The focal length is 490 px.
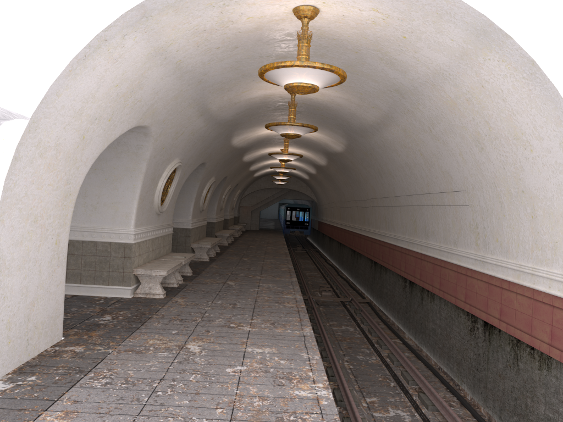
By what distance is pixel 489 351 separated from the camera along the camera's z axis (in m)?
7.03

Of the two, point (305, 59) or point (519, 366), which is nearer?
point (305, 59)

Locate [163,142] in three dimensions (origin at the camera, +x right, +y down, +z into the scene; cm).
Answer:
(-206, -121, 852)

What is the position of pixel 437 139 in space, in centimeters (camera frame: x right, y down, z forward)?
(245, -111, 763)

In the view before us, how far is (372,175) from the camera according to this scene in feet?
43.8

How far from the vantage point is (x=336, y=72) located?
206 inches

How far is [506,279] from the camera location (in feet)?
20.9

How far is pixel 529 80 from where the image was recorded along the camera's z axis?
4654 millimetres

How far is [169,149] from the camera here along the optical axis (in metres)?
9.20

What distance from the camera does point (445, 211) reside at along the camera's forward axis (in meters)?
8.60

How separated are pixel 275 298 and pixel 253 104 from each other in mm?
4012

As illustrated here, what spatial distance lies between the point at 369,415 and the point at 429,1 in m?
5.45

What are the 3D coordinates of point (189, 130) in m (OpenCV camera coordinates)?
(-1.77, -1.55, 9.41)

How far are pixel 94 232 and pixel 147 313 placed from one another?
206 cm

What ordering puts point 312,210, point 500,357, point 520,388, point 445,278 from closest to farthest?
point 520,388 → point 500,357 → point 445,278 → point 312,210

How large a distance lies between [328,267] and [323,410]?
63.3ft

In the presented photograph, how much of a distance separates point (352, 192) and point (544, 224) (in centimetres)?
1242

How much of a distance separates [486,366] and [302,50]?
5149 mm

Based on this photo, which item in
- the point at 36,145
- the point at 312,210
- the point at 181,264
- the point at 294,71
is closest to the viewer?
the point at 36,145

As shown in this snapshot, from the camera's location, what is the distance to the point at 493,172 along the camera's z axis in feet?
20.9

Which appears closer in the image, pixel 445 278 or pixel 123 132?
pixel 123 132

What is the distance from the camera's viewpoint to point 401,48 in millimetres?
5933

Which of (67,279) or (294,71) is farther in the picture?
(67,279)
